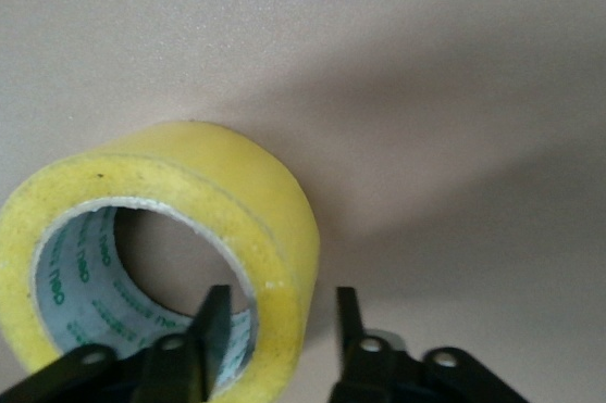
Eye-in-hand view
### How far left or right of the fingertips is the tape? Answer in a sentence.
Lining my fingers up with the tape takes a sideways move of 8.3 cm left.

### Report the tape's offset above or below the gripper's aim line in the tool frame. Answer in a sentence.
To bring the jaws onto the tape vertically in the wrist view, the gripper should travel 1.0 cm up.

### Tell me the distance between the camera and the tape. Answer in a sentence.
The distance from the camera to the tape is 15.6 cm.

